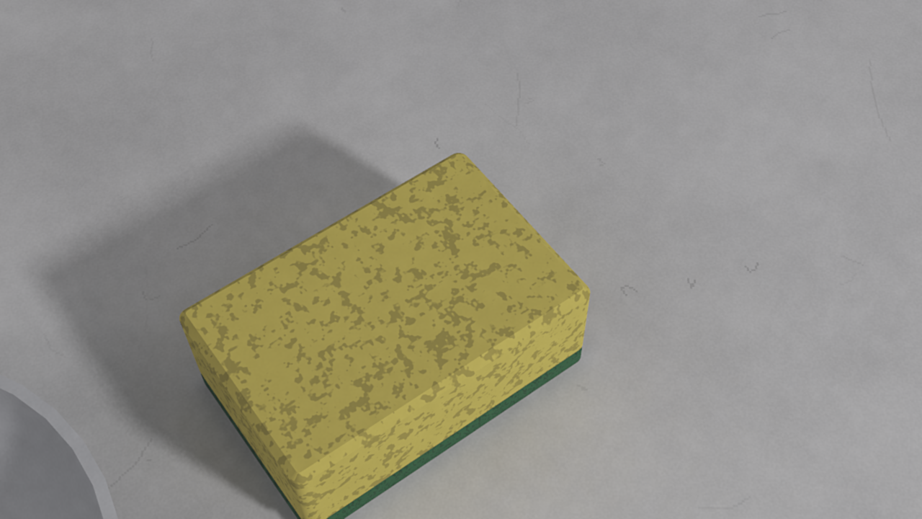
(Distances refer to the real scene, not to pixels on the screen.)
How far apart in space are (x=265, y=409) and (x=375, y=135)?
0.386ft

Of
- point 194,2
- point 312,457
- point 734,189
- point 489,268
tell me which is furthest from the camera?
point 194,2

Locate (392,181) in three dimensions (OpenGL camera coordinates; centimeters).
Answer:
(-2.0, 2.3, -36.8)

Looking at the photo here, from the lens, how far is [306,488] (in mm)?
282

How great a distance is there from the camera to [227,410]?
317mm

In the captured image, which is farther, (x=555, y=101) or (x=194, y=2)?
(x=194, y=2)

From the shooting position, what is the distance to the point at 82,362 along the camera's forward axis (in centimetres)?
33.5

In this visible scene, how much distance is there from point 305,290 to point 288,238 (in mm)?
55

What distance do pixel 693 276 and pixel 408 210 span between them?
0.087m

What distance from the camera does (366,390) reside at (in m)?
0.290

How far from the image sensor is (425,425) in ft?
0.980

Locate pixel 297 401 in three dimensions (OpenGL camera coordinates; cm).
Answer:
(-3.8, -3.3, -28.9)

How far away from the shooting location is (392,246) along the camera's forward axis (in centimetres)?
31.2

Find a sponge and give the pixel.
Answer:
(387, 337)

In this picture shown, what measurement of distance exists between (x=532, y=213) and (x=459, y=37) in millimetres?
74

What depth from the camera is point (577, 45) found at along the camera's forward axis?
0.397 meters

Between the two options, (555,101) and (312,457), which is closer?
(312,457)

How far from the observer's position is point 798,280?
0.347 metres
